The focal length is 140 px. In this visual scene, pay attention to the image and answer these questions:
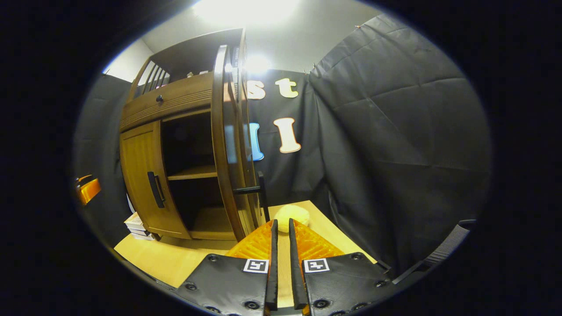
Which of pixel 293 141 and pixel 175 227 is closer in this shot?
pixel 175 227

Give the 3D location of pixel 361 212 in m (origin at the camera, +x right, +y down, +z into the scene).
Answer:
(0.522, 0.382, 0.762)

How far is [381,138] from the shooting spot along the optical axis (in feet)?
1.740

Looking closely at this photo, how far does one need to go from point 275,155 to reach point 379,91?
0.924 metres

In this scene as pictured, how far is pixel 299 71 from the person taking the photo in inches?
51.73

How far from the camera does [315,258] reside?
6.4 centimetres

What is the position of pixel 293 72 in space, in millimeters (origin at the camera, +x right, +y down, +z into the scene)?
(135, -1113, 1274)

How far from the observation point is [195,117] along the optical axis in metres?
0.409

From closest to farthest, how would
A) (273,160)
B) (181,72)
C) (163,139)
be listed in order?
(163,139)
(181,72)
(273,160)

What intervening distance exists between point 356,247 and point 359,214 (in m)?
0.453

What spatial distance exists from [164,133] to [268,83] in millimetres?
1140

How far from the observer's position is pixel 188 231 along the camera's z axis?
39.8 cm

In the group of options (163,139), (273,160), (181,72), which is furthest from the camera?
(273,160)

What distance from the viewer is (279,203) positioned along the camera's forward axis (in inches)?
48.10

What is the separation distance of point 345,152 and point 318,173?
359 mm

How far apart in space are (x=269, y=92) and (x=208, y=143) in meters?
0.821

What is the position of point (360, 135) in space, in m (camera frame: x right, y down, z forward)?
(0.436, -0.157, 0.688)

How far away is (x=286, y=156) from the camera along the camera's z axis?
1.190 meters

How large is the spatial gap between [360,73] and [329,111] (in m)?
0.498

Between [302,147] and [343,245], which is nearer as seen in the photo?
[343,245]

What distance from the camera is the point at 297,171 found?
1.243 m

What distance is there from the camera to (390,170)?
49.3cm

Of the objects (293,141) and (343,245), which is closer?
(343,245)
